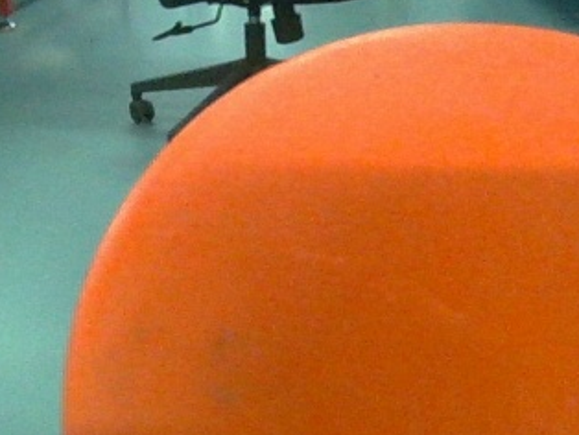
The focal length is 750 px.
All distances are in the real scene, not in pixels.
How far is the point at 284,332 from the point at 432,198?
1.8cm

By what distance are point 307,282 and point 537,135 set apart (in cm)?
2.6

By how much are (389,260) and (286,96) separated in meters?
0.022

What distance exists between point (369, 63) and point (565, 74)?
0.065 ft

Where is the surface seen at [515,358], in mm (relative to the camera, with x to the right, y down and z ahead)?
(18, 12, 59)

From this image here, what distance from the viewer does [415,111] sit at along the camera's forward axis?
72 mm

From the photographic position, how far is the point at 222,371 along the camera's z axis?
62 mm

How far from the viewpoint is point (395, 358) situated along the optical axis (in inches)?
2.37

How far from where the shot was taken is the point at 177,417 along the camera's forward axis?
0.061 meters

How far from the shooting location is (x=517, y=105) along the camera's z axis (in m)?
0.072

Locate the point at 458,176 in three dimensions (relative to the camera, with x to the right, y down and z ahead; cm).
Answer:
(1.5, -0.4, 6.7)

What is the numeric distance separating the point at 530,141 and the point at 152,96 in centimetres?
210.3

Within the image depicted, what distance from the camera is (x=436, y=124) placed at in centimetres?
7.1

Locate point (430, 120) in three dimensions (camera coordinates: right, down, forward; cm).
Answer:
(1.3, -0.9, 7.1)

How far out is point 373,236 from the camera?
0.065 m

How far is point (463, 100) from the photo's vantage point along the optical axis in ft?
0.238

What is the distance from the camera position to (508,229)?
0.064 m

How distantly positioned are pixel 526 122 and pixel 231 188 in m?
0.029
